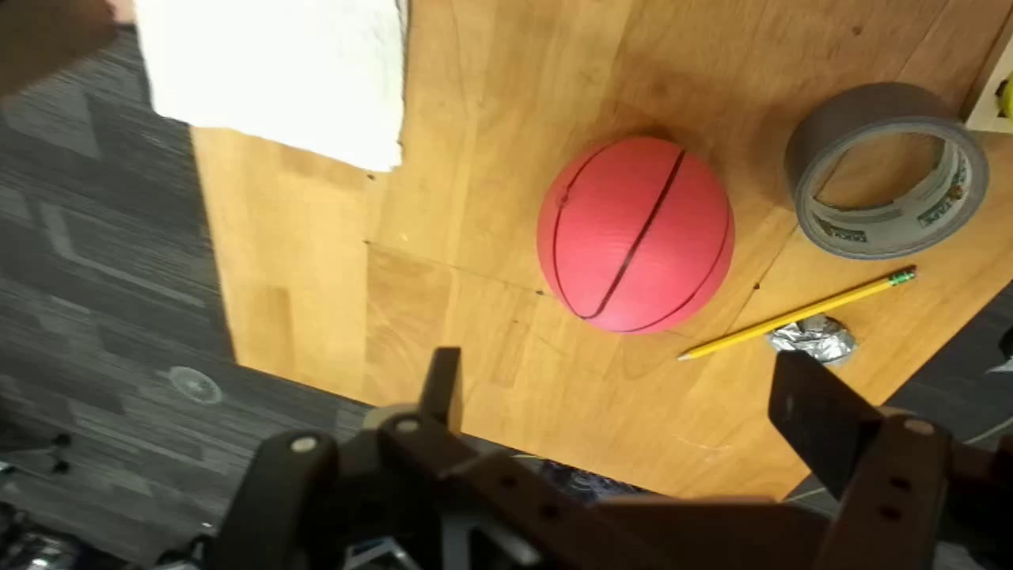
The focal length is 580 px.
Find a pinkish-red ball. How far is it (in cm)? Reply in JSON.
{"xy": [635, 234], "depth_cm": 31.7}
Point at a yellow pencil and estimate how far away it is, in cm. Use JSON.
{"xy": [791, 318], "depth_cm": 43.4}
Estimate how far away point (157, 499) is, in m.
2.924
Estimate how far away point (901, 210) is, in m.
0.356
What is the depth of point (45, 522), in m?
3.493
